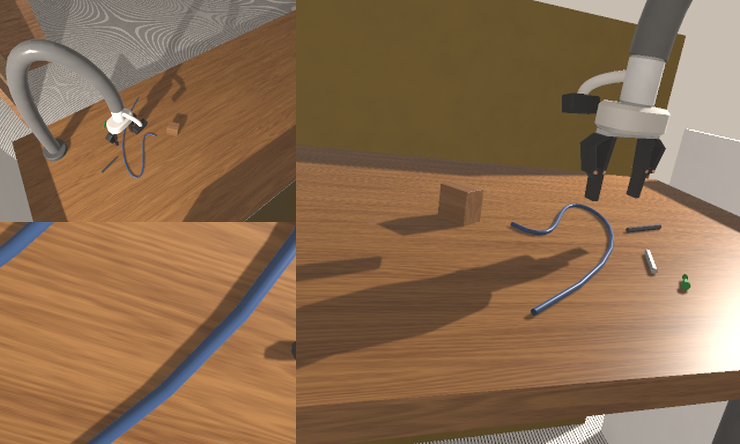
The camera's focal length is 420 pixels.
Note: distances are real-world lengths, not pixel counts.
measured distance point column 285, row 404 to point column 156, row 237: 9 cm.
depth gap point column 285, row 404 vs point column 156, row 237: 3 cm.
real distance point column 259, row 335 to point column 153, row 258: 5 cm.
range to point column 202, row 402: 18 cm.
point column 153, row 258 z-depth: 16 cm.
distance camera to point column 277, row 278: 16 cm.
depth of point column 259, row 335: 17 cm.
distance from point column 202, row 402 to point column 277, row 278: 6 cm.
